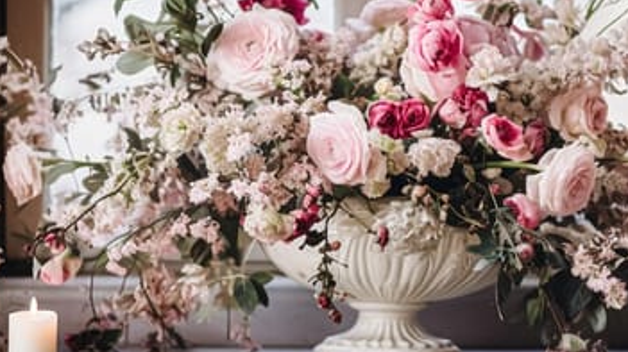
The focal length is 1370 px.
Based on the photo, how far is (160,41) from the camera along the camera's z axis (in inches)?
78.0

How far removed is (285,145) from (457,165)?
0.24 m

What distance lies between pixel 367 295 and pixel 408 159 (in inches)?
9.8

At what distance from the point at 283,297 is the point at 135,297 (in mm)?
304

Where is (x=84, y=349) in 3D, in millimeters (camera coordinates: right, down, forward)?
(-344, 261, 2083)

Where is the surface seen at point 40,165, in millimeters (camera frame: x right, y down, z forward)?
(-395, -16, 1995)

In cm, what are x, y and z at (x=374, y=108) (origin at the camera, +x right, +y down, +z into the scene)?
(8, -9, 176)

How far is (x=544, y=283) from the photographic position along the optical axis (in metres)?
1.89

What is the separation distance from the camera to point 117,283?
2.26m

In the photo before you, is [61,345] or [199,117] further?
[61,345]

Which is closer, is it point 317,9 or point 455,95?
point 455,95

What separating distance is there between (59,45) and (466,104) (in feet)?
2.92

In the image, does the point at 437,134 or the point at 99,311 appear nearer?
the point at 437,134

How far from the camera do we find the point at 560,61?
185cm

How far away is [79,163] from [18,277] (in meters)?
0.41

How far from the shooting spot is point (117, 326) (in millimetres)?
2135

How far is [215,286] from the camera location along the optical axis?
2014 millimetres

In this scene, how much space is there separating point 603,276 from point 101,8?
105 centimetres

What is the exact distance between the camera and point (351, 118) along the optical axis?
176 cm

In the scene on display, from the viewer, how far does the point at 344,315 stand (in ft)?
7.40

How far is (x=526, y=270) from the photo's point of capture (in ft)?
6.35
